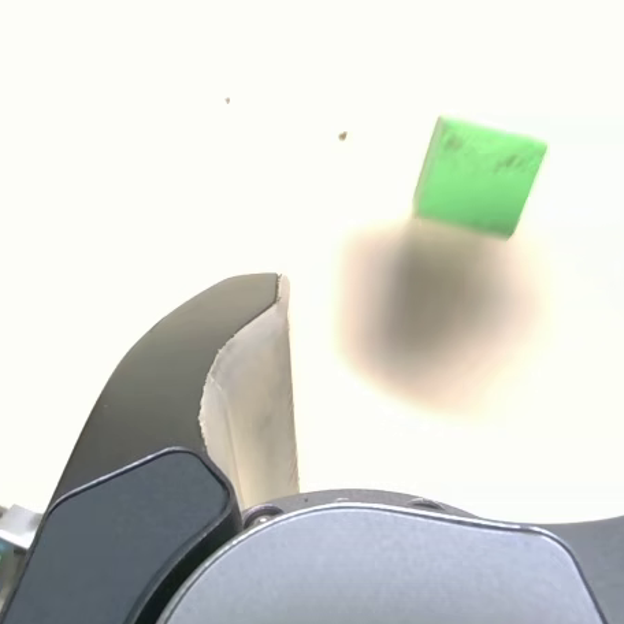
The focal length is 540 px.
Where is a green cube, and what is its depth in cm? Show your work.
Position in the image: (481, 170)
Opposite edges: (423, 165), (530, 191)
Size in the image = √((530 − 423)² + (191 − 165)²) = 110 px
Actual size ≈ 4.4 cm
Distance = focal length × actual size / size in the image = 540 × 4.4 / 110 = 21.6 cm
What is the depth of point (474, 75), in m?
0.230
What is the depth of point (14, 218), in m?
0.304
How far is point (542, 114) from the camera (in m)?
0.231
